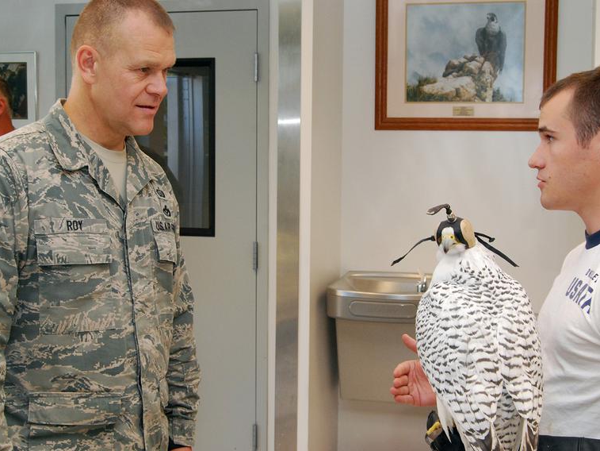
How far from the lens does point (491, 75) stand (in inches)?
110

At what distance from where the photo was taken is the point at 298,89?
235 cm

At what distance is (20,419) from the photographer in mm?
1256

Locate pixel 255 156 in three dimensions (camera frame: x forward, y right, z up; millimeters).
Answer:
(2957, -194, 303)

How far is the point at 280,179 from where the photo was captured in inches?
94.1

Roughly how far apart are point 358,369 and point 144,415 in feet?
4.53

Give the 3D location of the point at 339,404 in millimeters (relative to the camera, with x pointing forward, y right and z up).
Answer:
(2988, 175, -788)

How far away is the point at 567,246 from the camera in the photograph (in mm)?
2770

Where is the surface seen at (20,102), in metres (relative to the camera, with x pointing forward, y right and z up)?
(3.15, -1.31, 0.57)

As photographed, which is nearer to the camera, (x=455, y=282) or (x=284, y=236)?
(x=455, y=282)

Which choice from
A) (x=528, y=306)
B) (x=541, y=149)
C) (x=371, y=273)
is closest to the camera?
(x=528, y=306)

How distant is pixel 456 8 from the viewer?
2.79m

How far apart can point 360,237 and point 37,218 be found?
6.04 feet

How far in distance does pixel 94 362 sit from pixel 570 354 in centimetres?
91

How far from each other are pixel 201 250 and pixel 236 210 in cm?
24

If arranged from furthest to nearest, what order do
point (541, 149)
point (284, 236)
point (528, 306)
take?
point (284, 236)
point (541, 149)
point (528, 306)

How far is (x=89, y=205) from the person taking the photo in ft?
4.39

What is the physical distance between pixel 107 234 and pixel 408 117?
70.7 inches

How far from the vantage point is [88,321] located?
1295 mm

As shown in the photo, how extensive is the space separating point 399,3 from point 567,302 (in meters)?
1.85

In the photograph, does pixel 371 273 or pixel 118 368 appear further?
pixel 371 273

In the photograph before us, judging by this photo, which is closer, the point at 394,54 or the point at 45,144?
the point at 45,144

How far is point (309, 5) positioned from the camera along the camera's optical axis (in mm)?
2319
